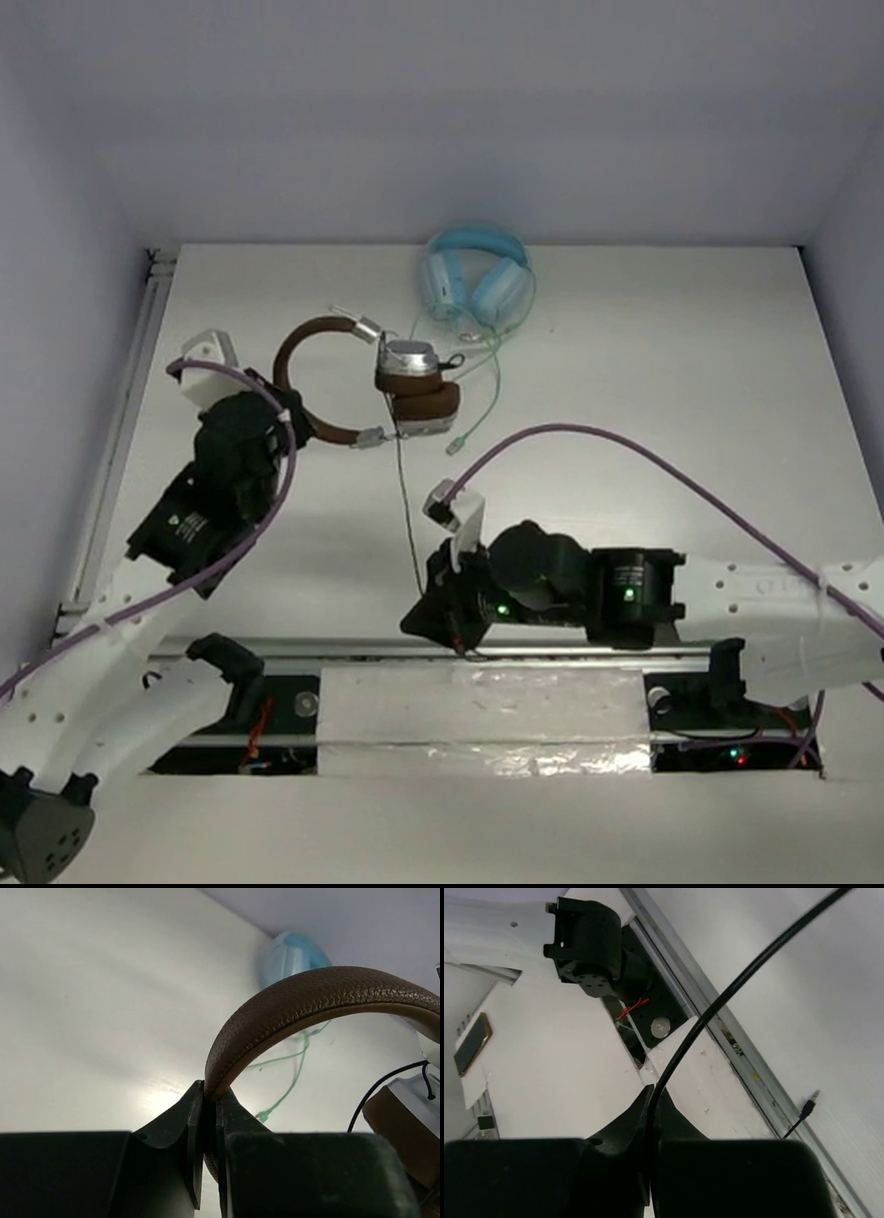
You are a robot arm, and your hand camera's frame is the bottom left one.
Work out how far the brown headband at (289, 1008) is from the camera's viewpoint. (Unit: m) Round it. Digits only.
0.10
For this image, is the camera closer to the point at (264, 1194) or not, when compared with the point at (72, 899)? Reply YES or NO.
YES
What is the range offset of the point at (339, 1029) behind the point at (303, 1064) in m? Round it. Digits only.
0.09
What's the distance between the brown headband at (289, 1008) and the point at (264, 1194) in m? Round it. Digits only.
0.08
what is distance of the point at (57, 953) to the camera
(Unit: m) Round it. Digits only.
0.37
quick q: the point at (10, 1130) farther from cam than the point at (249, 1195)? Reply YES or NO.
YES
